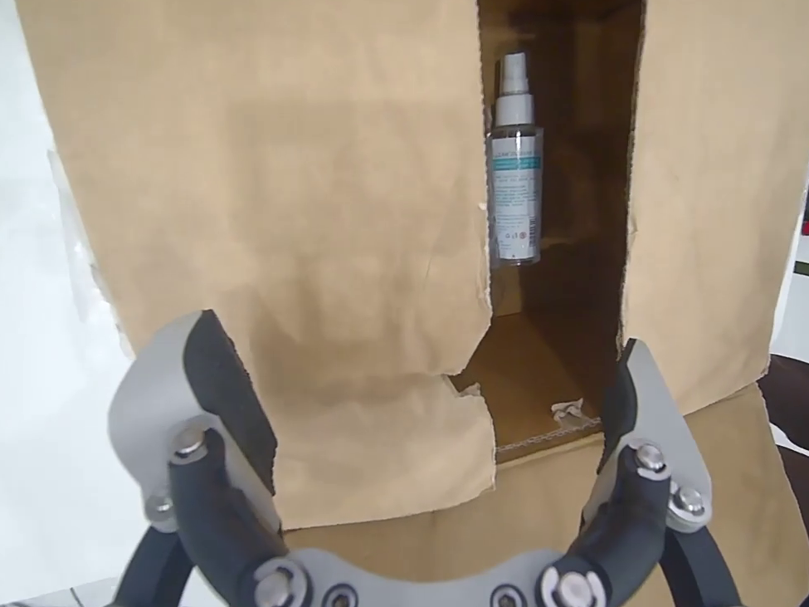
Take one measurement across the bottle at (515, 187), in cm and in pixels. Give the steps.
Actual size ≈ 14.1 cm
Edges: (515, 53), (515, 264)
Apparent size = 264 - 53 = 211 px
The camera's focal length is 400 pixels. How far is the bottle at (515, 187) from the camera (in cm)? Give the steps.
Depth = focal length * actual size / apparent size = 400 * 14.1 / 211 = 26.7 cm
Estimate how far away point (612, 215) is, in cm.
32.0
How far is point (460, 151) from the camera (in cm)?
13.5
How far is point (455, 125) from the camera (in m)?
0.132
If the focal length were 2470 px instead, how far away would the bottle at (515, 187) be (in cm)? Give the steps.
Depth = focal length * actual size / apparent size = 2470 * 14.1 / 211 = 165.1 cm
